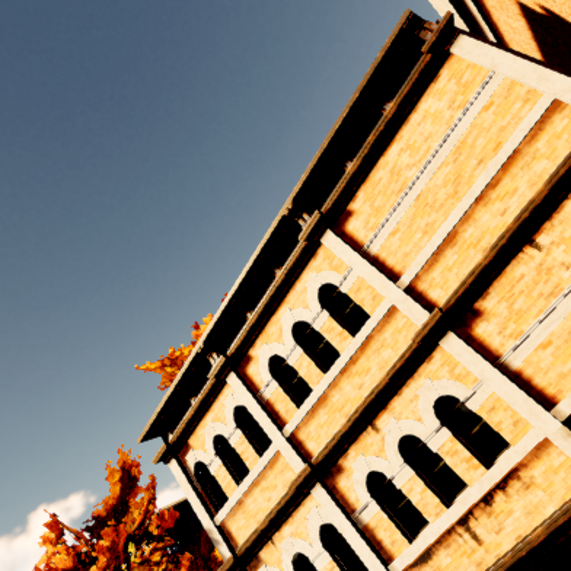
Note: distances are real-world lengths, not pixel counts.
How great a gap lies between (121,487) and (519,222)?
12140mm

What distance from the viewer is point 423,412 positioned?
8.45 meters

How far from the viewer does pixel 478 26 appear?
9.91 m

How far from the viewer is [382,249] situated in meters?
8.74

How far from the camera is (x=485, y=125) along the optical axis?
7670mm

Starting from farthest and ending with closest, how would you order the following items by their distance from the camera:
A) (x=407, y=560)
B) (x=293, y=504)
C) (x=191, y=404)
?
1. (x=191, y=404)
2. (x=293, y=504)
3. (x=407, y=560)

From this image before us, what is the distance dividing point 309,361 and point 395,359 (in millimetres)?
1774

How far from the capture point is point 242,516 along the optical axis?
10778mm

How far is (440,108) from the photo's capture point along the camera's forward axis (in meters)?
8.03

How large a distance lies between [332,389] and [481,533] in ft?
10.0

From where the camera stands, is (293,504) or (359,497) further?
(293,504)

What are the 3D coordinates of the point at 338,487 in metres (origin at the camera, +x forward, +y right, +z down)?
(9.43, 0.92, 3.69)

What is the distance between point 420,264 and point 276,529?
20.4 feet

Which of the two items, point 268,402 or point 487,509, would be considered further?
point 268,402

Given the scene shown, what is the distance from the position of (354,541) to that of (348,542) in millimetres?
133

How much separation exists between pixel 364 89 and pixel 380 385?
533cm

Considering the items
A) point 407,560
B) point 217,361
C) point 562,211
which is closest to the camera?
point 562,211

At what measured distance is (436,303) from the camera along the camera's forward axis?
8256 millimetres

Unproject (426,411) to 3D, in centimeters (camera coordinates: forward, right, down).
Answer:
(842, 228, 202)

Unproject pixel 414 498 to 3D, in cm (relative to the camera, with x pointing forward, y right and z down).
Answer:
(863, 209, 349)

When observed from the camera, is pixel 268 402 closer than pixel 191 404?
Yes

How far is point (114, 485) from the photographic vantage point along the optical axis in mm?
13588

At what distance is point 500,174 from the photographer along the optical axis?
7.60 m
